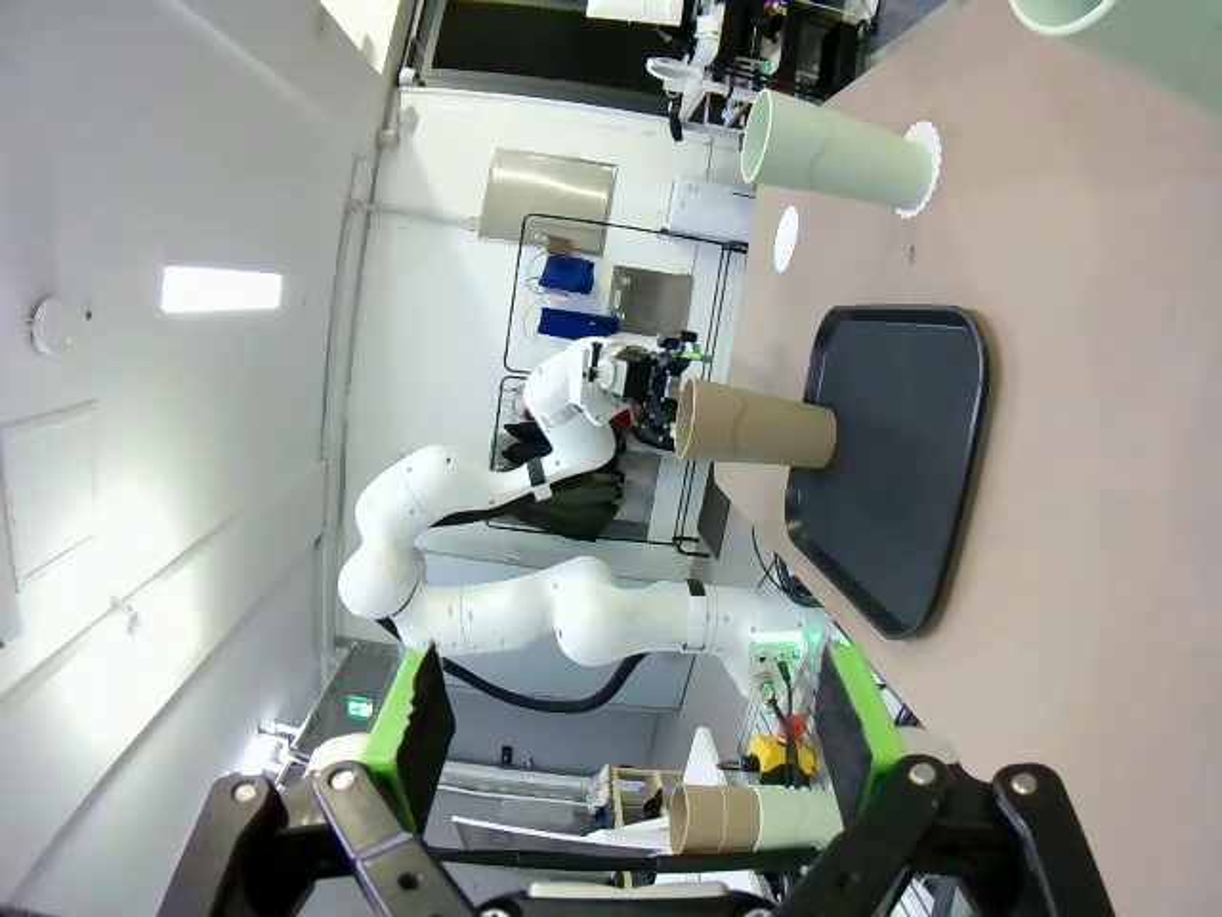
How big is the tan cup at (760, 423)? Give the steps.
True size ≈ 16.8 cm
Edges: (678, 418), (836, 429)
Size in pixels = √((836 - 678)² + (429 - 418)²) = 158 px
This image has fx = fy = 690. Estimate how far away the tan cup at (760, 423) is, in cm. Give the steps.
Depth = focal length × true size / size in pixels = 690 × 16.8 / 158 = 73.4 cm
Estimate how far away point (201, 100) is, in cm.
217.7
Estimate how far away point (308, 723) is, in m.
4.428
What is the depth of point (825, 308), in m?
0.766
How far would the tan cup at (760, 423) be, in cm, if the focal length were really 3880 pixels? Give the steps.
Depth = focal length × true size / size in pixels = 3880 × 16.8 / 158 = 412.6 cm
